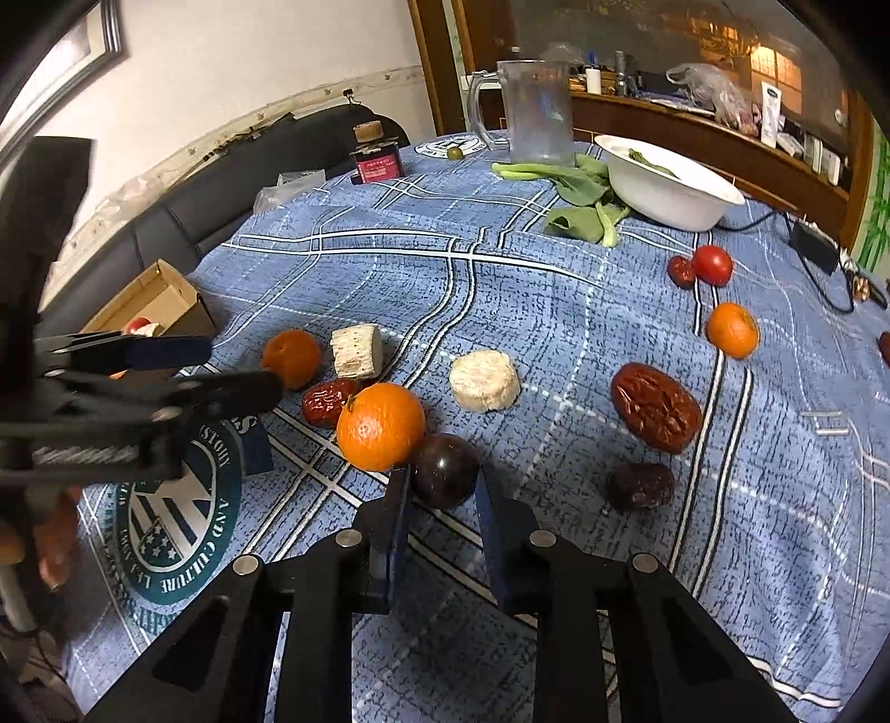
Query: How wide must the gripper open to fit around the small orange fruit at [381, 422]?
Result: 3.0 centimetres
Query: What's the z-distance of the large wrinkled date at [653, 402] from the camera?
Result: 11.4 centimetres
